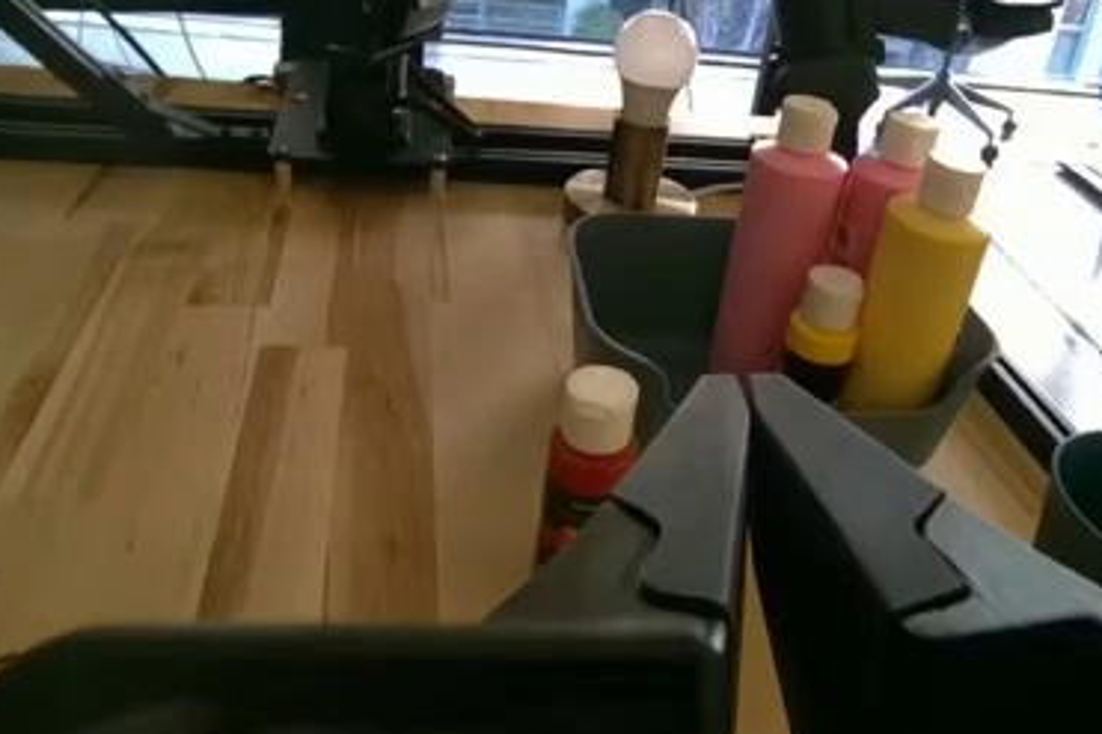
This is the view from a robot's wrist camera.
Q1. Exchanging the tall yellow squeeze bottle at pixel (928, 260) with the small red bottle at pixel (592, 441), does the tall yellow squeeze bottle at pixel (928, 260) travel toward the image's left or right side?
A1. left

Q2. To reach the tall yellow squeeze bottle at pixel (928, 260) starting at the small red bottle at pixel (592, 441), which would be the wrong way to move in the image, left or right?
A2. left

